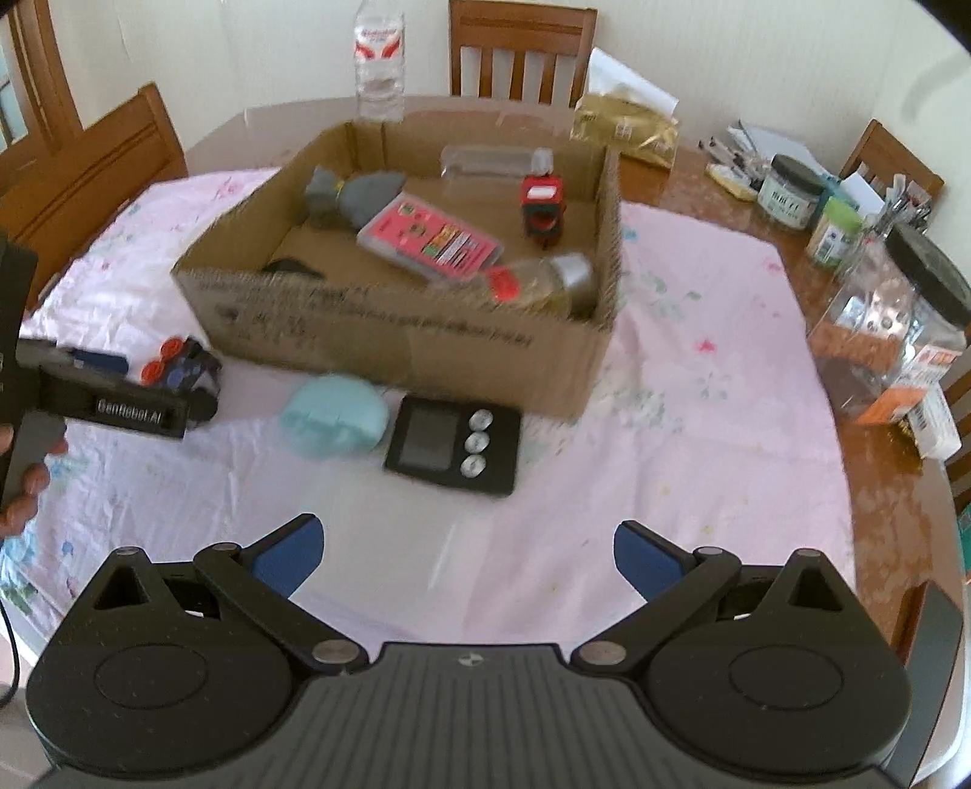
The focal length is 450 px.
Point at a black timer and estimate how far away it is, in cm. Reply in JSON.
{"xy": [456, 446], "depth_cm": 23.8}
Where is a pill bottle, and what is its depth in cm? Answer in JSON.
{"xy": [541, 283], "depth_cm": 23.8}
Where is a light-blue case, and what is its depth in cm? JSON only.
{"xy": [334, 416], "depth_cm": 22.7}
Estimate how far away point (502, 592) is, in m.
0.20
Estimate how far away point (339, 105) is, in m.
0.56
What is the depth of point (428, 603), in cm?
20.1
